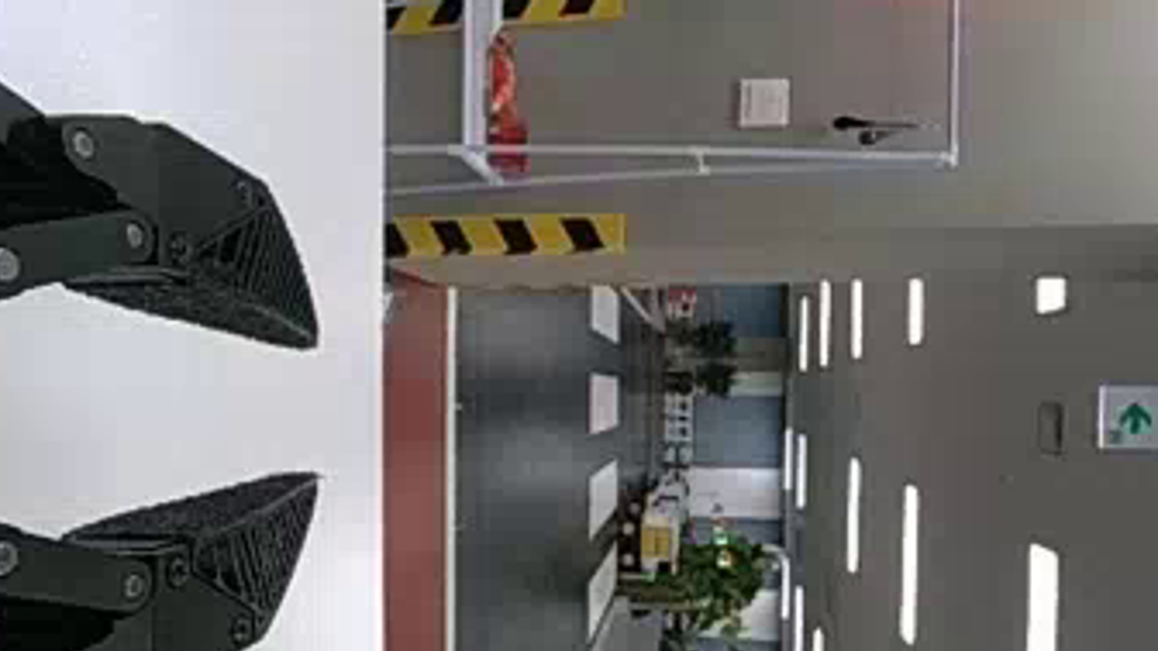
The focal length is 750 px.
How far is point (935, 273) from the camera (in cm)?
242.5
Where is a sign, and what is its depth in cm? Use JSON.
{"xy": [1139, 404], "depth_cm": 259.8}
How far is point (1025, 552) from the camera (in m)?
3.900
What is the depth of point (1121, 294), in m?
2.996
